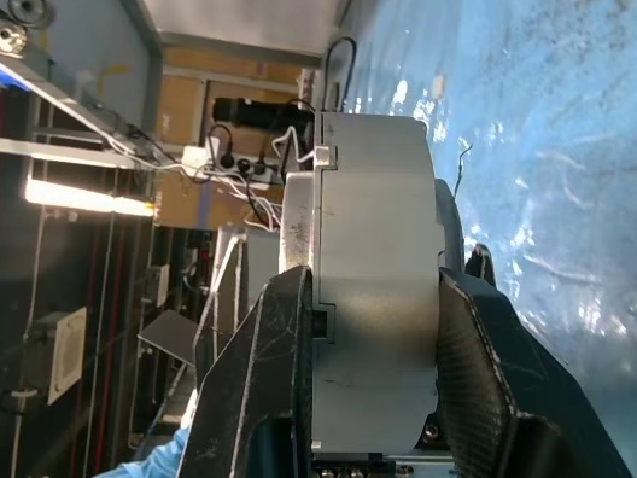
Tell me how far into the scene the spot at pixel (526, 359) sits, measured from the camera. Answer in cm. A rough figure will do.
Roughly 7 centimeters from the viewpoint.
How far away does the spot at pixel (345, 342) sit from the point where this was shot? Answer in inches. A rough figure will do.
I'd say 3 inches.
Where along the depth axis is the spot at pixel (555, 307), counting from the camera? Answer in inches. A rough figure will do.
About 7 inches from the camera.
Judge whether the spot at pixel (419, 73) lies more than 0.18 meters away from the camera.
Yes
